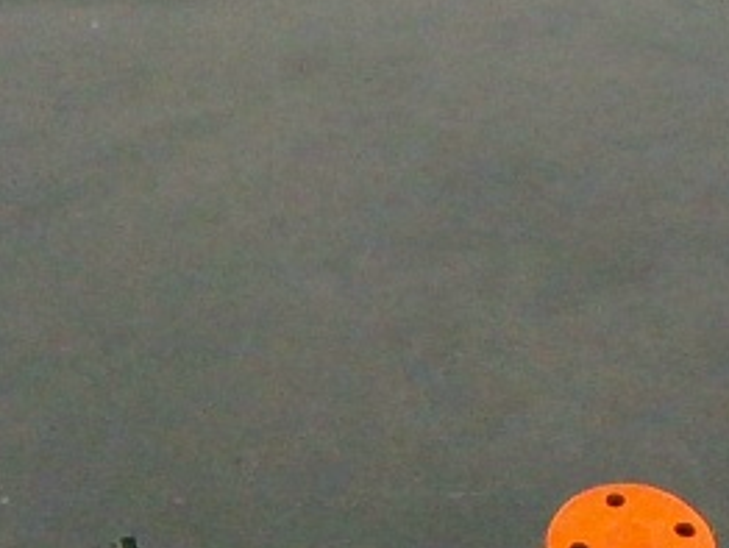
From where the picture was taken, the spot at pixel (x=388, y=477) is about seventeen inches away.
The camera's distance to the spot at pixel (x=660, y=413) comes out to eighteen inches.
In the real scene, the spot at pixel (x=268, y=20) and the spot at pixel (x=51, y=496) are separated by twenty-five inches, point to point.
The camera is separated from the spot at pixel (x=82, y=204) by twenty-seven inches.
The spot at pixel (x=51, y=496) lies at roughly seventeen inches from the camera.
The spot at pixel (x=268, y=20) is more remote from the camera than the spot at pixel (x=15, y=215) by thirteen inches.
